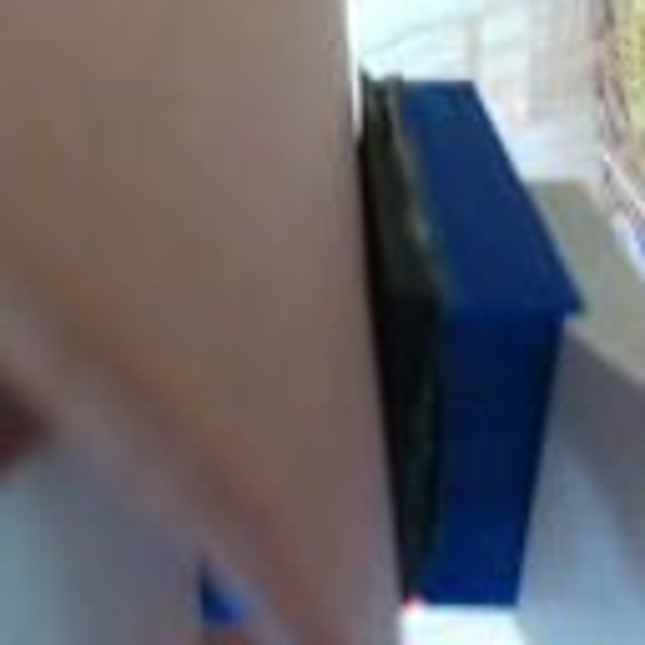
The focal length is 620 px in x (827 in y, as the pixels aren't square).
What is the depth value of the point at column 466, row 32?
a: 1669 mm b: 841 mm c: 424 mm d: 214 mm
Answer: d
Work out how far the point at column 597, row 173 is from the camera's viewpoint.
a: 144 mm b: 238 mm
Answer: b
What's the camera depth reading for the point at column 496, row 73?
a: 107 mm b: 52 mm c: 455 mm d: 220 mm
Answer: d
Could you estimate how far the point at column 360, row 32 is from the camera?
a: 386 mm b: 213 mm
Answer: b
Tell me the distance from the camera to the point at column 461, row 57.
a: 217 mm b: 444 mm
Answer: a
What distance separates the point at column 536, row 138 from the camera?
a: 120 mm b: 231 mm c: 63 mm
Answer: b
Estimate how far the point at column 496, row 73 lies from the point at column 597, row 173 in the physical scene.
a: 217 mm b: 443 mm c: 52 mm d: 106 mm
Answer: c
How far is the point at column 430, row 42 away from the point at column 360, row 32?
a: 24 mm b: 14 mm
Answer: a
